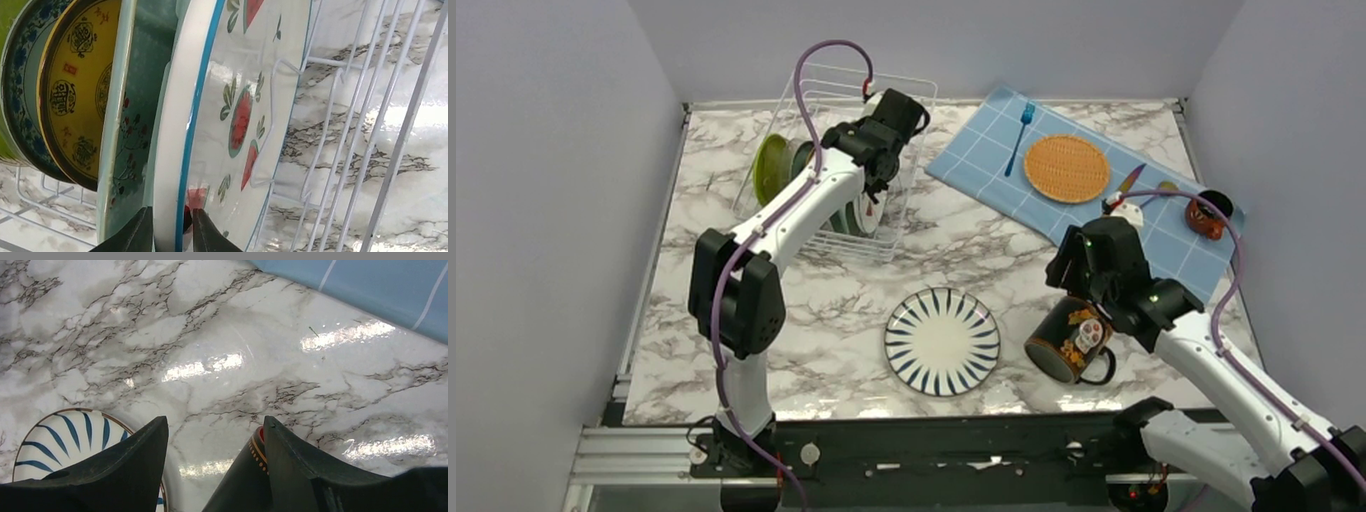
What direction, left or right, puts the gripper in line with the rack seen at (395, 155)?
Right.
What direction, left or right, puts the gripper in line with the white watermelon plate seen at (250, 98)?
Right.
Would the gripper still be short of the white watermelon plate seen at (250, 98) after advancing 8 centimetres in the direction it points?
Nope.
